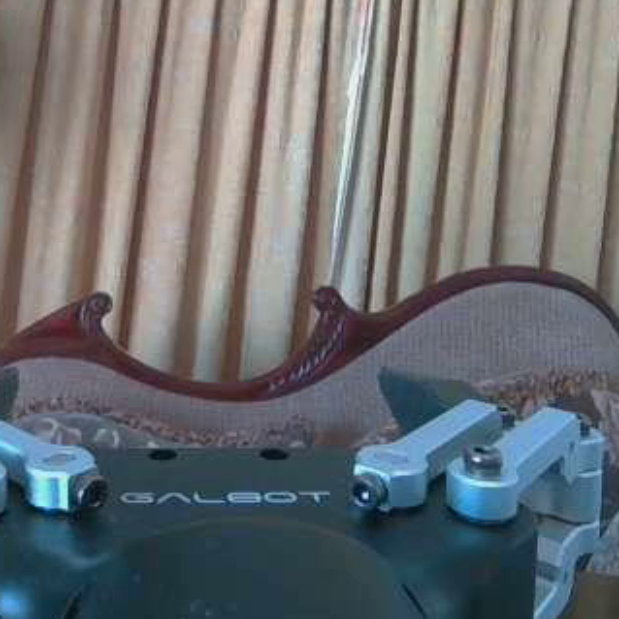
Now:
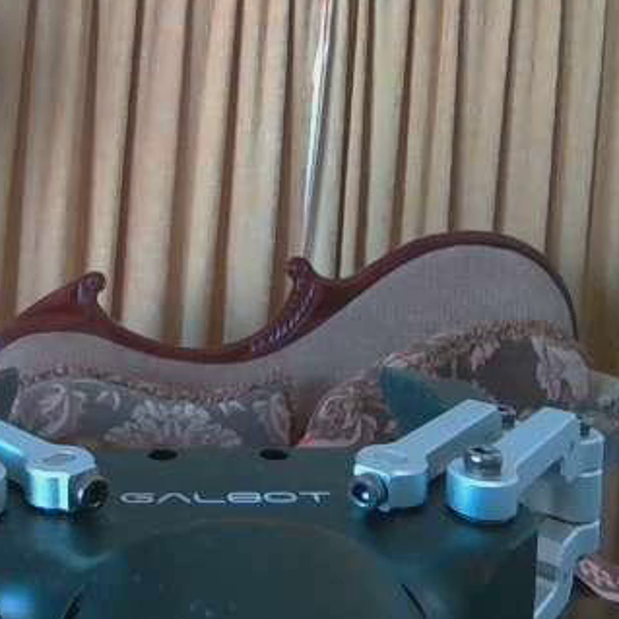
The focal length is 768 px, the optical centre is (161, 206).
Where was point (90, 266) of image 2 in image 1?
[97, 287]
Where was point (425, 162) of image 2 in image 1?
[468, 188]
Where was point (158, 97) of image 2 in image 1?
[179, 106]
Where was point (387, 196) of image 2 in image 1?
[424, 224]
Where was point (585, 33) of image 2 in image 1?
out of view
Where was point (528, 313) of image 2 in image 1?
[587, 362]
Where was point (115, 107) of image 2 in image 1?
[133, 115]
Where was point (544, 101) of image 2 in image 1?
[600, 128]
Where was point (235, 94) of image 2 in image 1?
[263, 106]
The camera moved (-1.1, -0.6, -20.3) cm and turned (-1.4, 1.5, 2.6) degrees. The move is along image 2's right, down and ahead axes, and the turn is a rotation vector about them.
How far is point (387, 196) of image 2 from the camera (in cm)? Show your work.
Same point in image 1: (424, 224)
Lens distortion: small
With the camera's turn undone = (424, 224) rotated by (1.4, -1.5, -2.6) degrees = (402, 194)
Shift in x = 402 - 387 = 15 px
Pixels from centre = 402 - 161 = 241 px
Depth = (focal length × move right - pixels from centre × move ahead) / shift = (768 × (-1.1) - 241 × (-20.3)) / 15 = (-844.8 - (-4892.3)) / 15 = 4047.5 / 15 = 269.8 cm
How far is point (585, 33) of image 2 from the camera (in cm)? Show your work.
Same point in image 1: out of view, so can't triangulate
Estimated depth ≈ 276.4 cm
